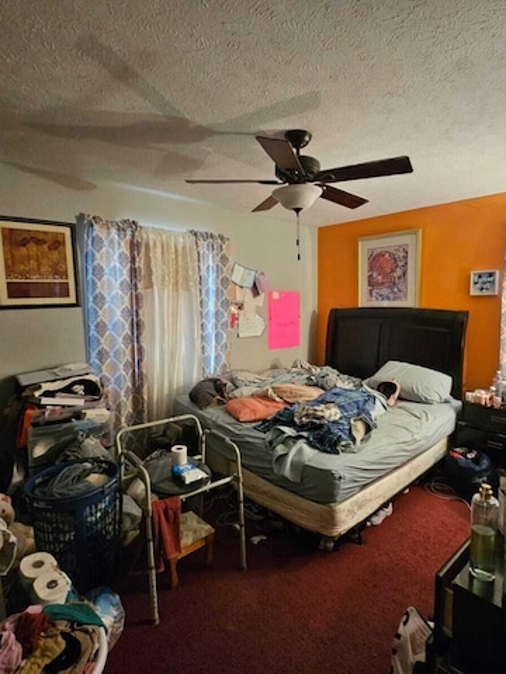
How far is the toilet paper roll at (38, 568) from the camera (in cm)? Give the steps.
Edge pixels: (19, 574), (53, 557)
True size ≈ 14.6 cm
Apparent size = sqrt((53 - 19)^2 + (574 - 557)^2) = 38 px
Focal length ≈ 360 px
Distance = focal length * true size / apparent size = 360 * 14.6 / 38 = 138.3 cm
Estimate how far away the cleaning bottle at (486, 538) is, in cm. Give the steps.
Edge pixels: (486, 482), (483, 582)
True size ≈ 26.8 cm
Apparent size = sqrt((486 - 483)^2 + (582 - 482)^2) = 100 px
Distance = focal length * true size / apparent size = 360 * 26.8 / 100 = 96.5 cm
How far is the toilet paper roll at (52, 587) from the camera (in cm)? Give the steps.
Edge pixels: (32, 587), (71, 587)
True size ≈ 14.0 cm
Apparent size = 71 - 32 = 39 px
Distance = focal length * true size / apparent size = 360 * 14.0 / 39 = 129.2 cm
